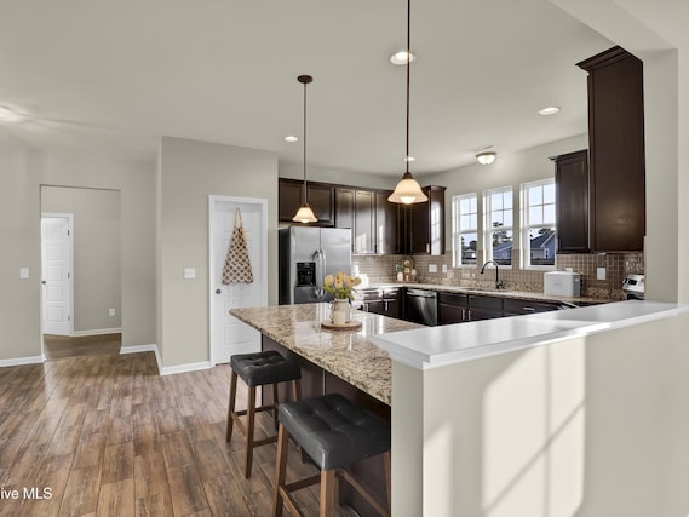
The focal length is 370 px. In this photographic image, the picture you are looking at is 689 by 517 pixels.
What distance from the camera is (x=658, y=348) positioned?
1684mm

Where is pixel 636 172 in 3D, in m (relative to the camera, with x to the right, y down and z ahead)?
(1.66, -0.49, 2.20)

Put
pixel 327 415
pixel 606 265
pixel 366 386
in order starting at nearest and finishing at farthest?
pixel 366 386, pixel 327 415, pixel 606 265

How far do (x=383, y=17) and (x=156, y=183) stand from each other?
12.9ft

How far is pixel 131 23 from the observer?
84.6 inches

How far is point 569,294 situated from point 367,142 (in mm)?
2839

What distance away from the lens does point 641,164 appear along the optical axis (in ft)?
7.12

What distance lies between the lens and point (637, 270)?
3839 mm

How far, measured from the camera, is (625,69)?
2208mm

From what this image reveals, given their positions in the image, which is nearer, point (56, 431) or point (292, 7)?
point (292, 7)

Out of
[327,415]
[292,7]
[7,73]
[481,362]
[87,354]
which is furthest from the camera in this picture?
[87,354]

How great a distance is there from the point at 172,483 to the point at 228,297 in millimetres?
2600

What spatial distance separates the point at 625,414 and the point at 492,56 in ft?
7.48

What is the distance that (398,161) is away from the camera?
5.46 metres

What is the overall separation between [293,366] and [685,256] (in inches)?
84.2

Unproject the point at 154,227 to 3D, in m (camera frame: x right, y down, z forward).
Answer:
(-2.74, -0.45, 5.23)

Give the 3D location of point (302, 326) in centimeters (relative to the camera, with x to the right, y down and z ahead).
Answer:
(-27, 43, 234)

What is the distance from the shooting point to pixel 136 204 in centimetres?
515

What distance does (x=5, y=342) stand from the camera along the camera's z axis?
4.37 metres

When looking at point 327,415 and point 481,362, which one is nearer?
point 481,362

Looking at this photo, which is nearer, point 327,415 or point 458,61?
point 327,415

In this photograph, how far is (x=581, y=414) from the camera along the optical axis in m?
1.35

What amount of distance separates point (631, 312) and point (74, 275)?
7.35 metres
